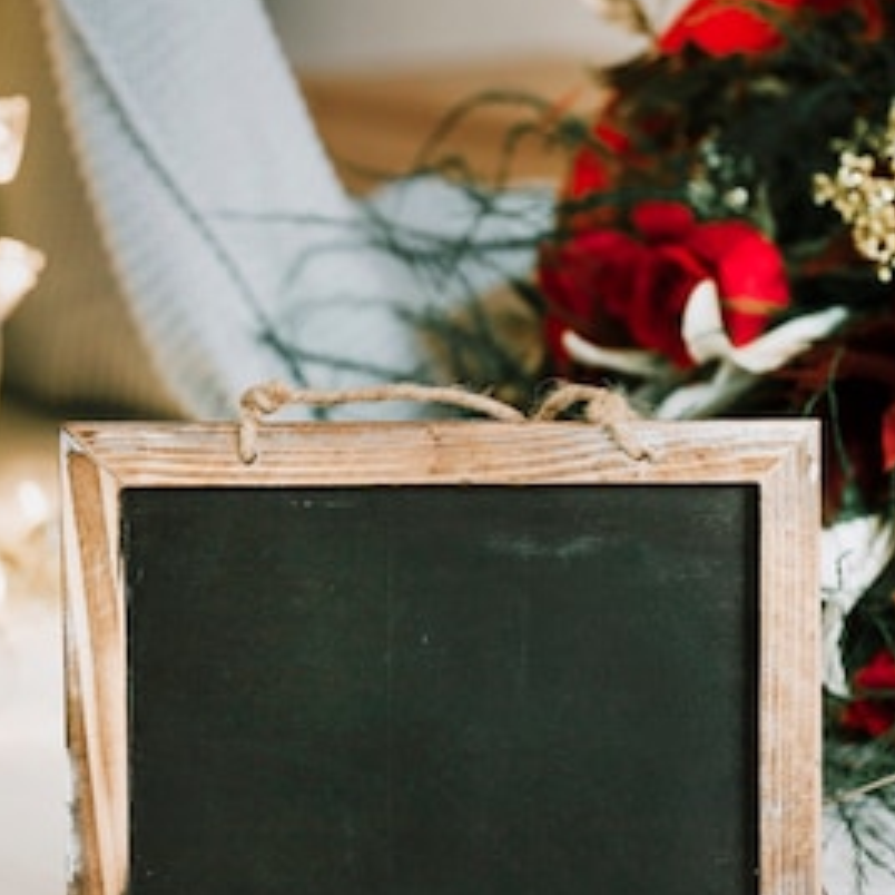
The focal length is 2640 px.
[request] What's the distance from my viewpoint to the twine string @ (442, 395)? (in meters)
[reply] 0.799 meters
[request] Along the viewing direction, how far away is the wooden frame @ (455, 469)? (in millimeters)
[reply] 806 millimeters
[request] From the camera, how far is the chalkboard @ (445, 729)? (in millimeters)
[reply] 812 millimeters
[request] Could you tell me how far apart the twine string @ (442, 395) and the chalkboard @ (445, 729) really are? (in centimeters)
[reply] 10.4 centimeters
